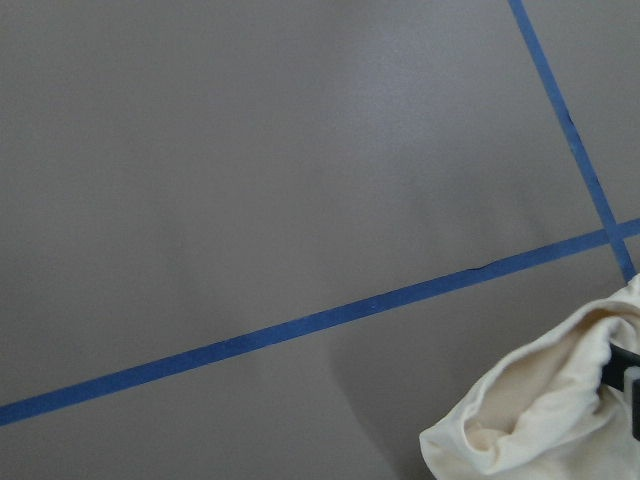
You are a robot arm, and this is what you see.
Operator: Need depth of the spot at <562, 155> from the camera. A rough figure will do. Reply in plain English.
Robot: About 0.31 metres.
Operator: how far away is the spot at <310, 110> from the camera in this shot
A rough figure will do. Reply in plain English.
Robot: Roughly 0.30 metres.
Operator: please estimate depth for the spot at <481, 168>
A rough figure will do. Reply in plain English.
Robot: The camera is 0.30 metres from the spot at <481, 168>.
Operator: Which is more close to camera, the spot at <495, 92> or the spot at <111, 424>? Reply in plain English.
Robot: The closer one is the spot at <111, 424>.
